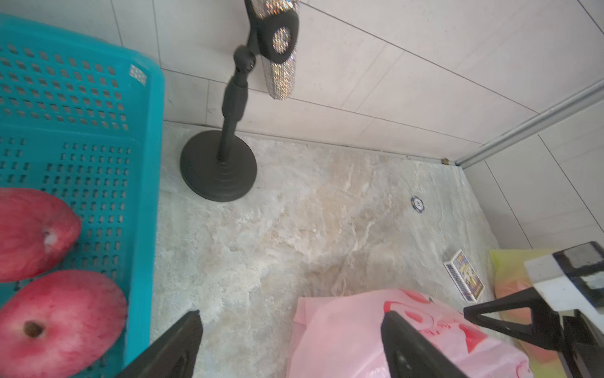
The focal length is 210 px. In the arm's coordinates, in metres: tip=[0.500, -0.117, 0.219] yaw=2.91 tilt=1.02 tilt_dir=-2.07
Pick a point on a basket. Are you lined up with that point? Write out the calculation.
Basket: pixel (153, 130)
Spot straight below the gripper: (228, 319)
Error right in the picture: about -0.107 m
Error up in the picture: about 0.147 m
Picture right, in the arm's axes = (cos(yaw), sin(yaw)) = (cos(2.91), sin(2.91)) = (-0.973, 0.230)
Picture up, in the arm's axes = (-sin(yaw), cos(yaw)) = (-0.230, -0.973)
Move = error right * picture right + error up * picture up = -0.107 * (-0.973, 0.230) + 0.147 * (-0.230, -0.973) = (0.070, -0.168) m
New position = tip + move = (0.500, -0.117) + (0.070, -0.168) = (0.570, -0.285) m
Distance to move = sqrt(0.070^2 + (-0.168)^2) = 0.182 m
Lined up (within 0.02 m)? 0.182 >= 0.02, so no
